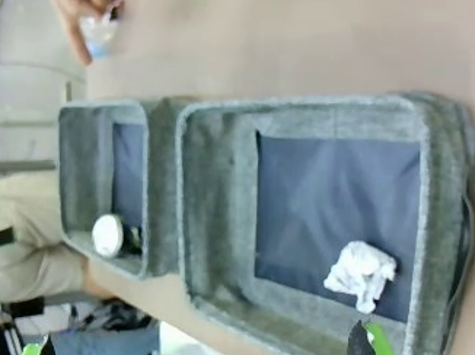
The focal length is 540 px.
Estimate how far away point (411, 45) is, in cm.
40.6
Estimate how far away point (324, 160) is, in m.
0.491
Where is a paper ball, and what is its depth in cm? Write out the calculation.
Location: (360, 271)
Endpoints: (336, 260), (384, 289)
Size in pixels = √((384 − 336)² + (289 − 260)²) = 56 px
Physical size ≈ 4.8 cm
Distance from the camera = focal length × physical size / size in pixels = 540 × 4.8 / 56 = 46.3 cm
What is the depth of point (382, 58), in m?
0.433
